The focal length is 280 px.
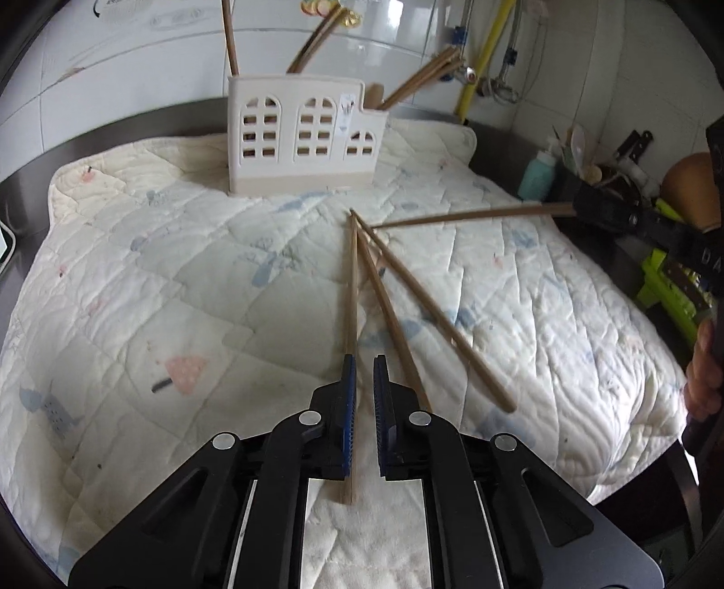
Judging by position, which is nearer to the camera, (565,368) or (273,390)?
(273,390)

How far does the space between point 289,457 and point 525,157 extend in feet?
2.427

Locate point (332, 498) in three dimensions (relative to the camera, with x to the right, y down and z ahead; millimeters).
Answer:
(-15, 95, 103)

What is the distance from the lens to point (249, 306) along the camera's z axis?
0.177m

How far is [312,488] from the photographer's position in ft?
0.346

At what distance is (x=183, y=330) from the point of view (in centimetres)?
15.0

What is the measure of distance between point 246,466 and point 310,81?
0.314m

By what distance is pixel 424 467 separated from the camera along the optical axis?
0.208 feet

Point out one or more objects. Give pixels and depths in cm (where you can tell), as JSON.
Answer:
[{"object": "quilted mat", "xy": [135, 271], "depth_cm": 17.7}, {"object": "wooden chopstick", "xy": [350, 294], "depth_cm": 20.0}, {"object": "green rack", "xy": [665, 281]}]

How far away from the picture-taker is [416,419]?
0.254 ft

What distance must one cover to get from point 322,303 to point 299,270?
0.038 meters

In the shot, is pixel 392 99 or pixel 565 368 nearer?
pixel 565 368

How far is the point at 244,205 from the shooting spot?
0.907 ft

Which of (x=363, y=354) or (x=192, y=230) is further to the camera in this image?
(x=192, y=230)

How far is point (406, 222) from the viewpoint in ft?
0.933

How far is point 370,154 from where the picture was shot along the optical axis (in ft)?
1.071

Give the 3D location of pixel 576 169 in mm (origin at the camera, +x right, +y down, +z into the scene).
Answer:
(433, -254, 408)

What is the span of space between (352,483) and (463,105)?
62.7 cm
